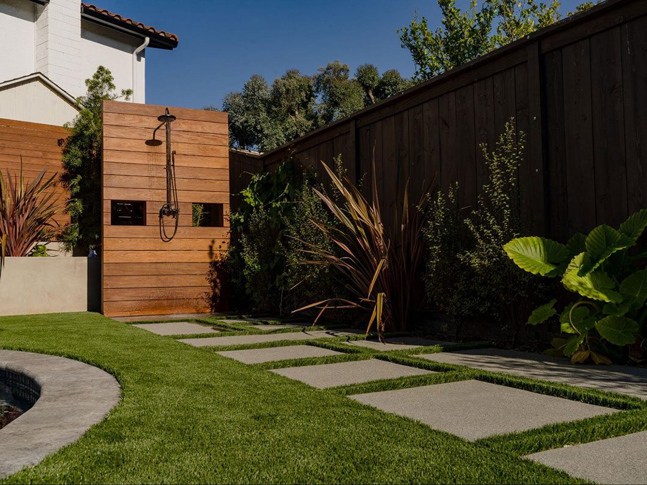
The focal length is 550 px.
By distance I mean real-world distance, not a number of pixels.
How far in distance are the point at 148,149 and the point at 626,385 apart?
552 centimetres

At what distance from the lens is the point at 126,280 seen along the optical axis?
6.13 m

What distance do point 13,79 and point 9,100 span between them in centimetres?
32

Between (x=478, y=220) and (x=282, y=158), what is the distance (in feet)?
11.8

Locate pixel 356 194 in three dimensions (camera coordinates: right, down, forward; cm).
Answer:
(26, -37, 422)

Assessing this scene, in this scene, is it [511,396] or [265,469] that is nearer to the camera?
[265,469]

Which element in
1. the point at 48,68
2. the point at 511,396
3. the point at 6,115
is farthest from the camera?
the point at 48,68

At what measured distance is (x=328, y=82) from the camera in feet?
62.7

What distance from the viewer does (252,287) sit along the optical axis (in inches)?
238

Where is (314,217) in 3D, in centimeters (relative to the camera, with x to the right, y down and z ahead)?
(-8, -22, 494)

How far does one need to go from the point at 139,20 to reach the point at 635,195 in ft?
38.1

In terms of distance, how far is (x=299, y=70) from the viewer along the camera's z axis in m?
19.2

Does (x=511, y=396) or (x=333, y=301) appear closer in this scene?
(x=511, y=396)

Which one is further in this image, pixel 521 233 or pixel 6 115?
pixel 6 115

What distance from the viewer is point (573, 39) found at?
3.34 m

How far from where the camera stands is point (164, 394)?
7.10ft

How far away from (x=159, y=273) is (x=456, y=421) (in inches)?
200

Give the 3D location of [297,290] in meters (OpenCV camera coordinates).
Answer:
(-0.26, 0.48, 5.43)

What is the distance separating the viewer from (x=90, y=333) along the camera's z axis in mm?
4248

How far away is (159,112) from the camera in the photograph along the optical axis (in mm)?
6456

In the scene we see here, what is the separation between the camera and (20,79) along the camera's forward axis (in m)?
8.25

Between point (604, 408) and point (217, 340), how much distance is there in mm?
2679

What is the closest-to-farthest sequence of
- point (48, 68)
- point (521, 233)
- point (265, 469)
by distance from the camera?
1. point (265, 469)
2. point (521, 233)
3. point (48, 68)
